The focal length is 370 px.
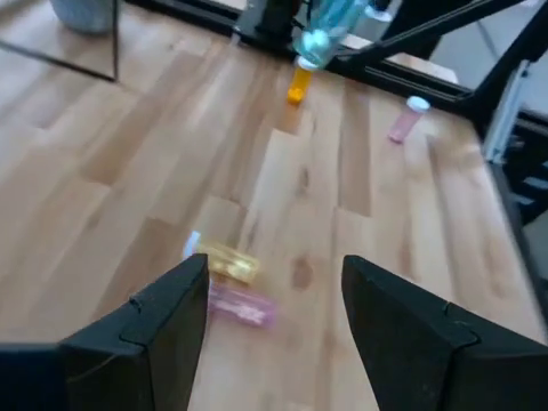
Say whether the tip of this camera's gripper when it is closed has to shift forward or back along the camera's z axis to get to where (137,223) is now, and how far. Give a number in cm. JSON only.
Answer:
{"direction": "forward", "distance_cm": 21.8}

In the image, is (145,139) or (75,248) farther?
(145,139)

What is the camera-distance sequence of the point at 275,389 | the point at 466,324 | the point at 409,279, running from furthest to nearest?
the point at 409,279 → the point at 275,389 → the point at 466,324

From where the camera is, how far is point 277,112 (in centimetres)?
50.3

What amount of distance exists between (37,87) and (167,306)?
0.447 m

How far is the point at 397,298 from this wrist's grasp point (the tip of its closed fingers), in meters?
0.039

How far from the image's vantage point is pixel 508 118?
1.903 ft

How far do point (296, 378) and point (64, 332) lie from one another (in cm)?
17.4

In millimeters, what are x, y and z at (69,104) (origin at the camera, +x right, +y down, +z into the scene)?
(-231, -114, 400)

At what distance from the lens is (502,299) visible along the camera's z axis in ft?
1.296

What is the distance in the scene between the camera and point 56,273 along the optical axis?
27.7 centimetres

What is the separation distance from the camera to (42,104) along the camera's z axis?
390mm

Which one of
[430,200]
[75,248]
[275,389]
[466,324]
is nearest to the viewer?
[466,324]

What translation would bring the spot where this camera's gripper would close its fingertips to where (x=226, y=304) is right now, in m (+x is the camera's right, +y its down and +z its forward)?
(-0.042, 0.062, 0.193)

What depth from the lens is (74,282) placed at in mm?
277

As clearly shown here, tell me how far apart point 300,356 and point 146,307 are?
0.817ft

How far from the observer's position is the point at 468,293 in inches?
15.23

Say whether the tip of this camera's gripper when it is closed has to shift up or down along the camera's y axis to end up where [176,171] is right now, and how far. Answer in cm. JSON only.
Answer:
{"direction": "up", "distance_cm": 5.5}

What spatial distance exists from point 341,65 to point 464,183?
0.871ft

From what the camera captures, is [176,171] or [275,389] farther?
[176,171]

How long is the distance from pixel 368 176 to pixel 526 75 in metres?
0.322

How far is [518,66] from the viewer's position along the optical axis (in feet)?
1.882

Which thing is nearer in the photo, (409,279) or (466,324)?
(466,324)

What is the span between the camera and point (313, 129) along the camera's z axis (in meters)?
0.500

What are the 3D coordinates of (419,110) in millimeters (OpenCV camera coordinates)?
(190, -125, 499)

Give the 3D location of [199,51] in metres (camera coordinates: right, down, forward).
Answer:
(-0.114, -0.232, 0.552)
